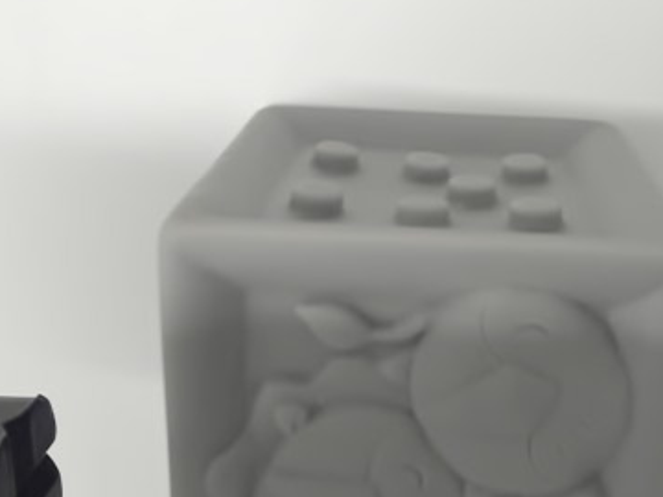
How do the surface at [288, 69] and the surface at [627, 479] compare, which is closer to the camera? The surface at [627, 479].
What's the length of the vector from the surface at [232, 111] to the surface at [104, 387]? About 52 mm.
Tell me the distance between the camera and the surface at [232, 111]. About 142 mm.
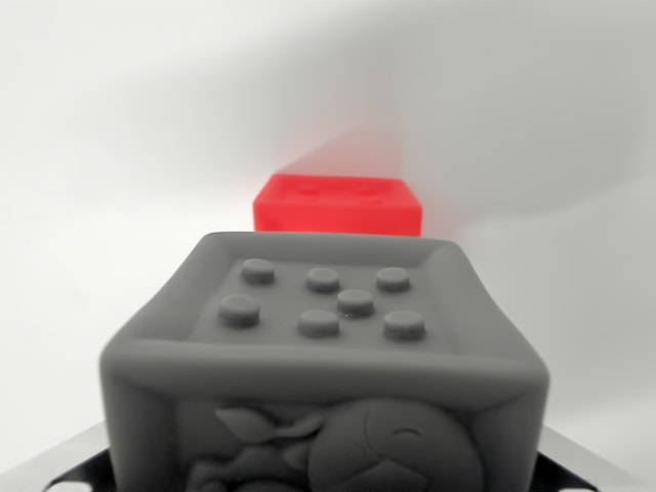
How do the surface at [255, 409] and the surface at [569, 164] compare, which is closer to the camera? The surface at [255, 409].
What's the length of the vector from the surface at [424, 431] to the surface at [569, 164]? About 174 mm.
Tell me the distance between the camera and the surface at [423, 306]. About 86 mm.
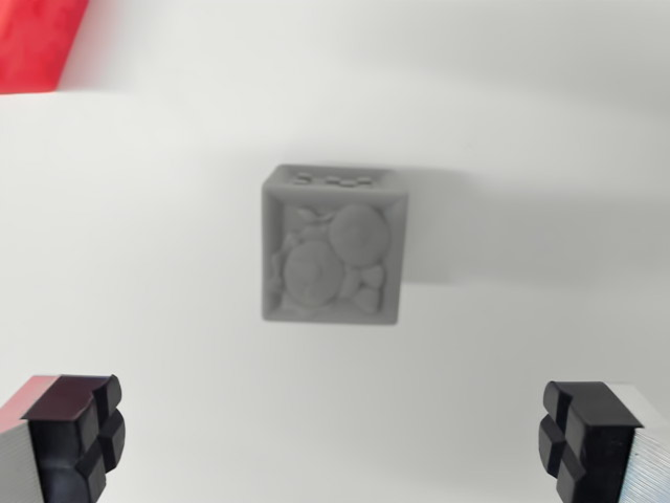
How do the surface at [370, 238] and the surface at [27, 189] compare, which is closer to the camera? The surface at [370, 238].
What's the length of the vector from the surface at [632, 188] to the surface at [288, 188]? About 162 mm.
Tell me the distance between the camera and the surface at [329, 383]. About 274 mm.
